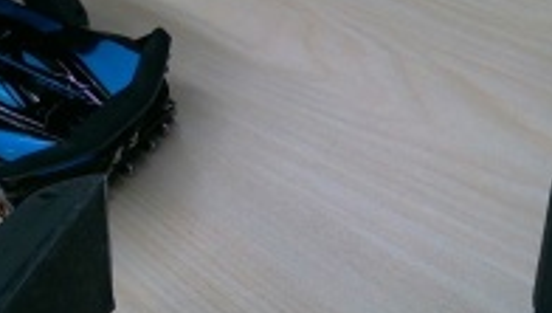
Please give distance of the spot at (373, 32) from the spot at (483, 108).
A: 10 cm
B: 20 cm
C: 5 cm
D: 3 cm
C: 5 cm
Range to the spot at (268, 69)?
A: 22 cm
B: 12 cm
A: 22 cm
Which is farther out, the spot at (190, 114) or the spot at (530, 286)?
A: the spot at (190, 114)
B: the spot at (530, 286)
A: the spot at (190, 114)
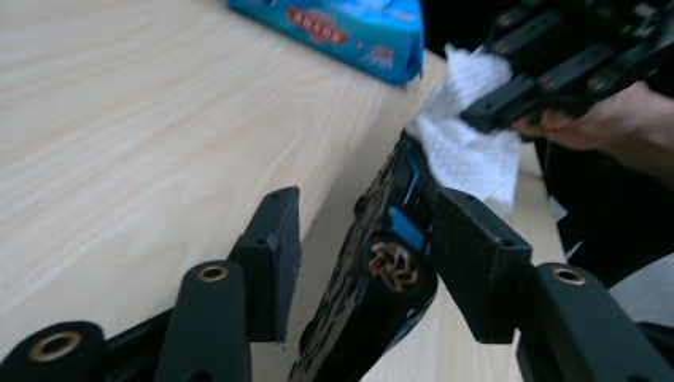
Please give distance of the spot at (53, 70) from the spot at (59, 96).
A: 2 cm
B: 4 cm
A: 2 cm
Range to the spot at (553, 292)?
A: 12 cm
B: 6 cm
C: 25 cm
D: 50 cm
B: 6 cm
Which is farther out, the spot at (441, 66) or the spot at (59, 96)?
A: the spot at (59, 96)
B: the spot at (441, 66)
B: the spot at (441, 66)
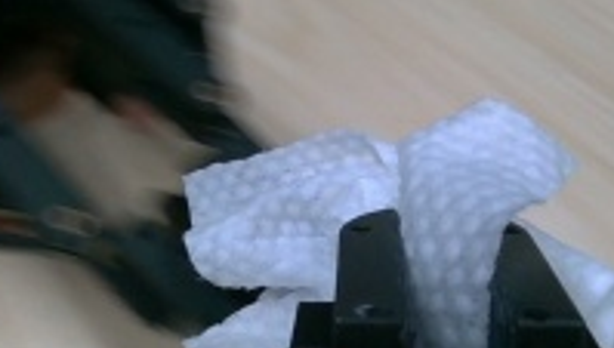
Please give distance of the spot at (140, 149) from the spot at (223, 189).
A: 7 cm
B: 14 cm
B: 14 cm
Range to the spot at (368, 309)?
A: 7 cm
B: 4 cm
A: 7 cm
Which is farther out, the spot at (50, 149) or the spot at (202, 29)?
A: the spot at (202, 29)
B: the spot at (50, 149)
B: the spot at (50, 149)
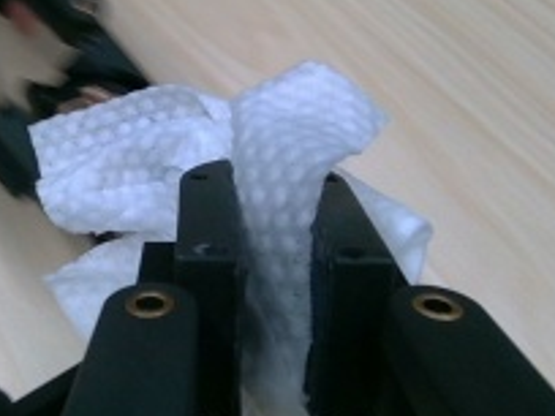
Please give distance of the spot at (469, 267) from the spot at (12, 262).
A: 15 cm
B: 28 cm
C: 53 cm
A: 15 cm
Range to the spot at (12, 262)?
A: 7 cm
B: 11 cm
C: 18 cm
D: 4 cm
C: 18 cm
Which is farther out, the spot at (371, 357) or the spot at (20, 232)?
A: the spot at (371, 357)
B: the spot at (20, 232)
B: the spot at (20, 232)
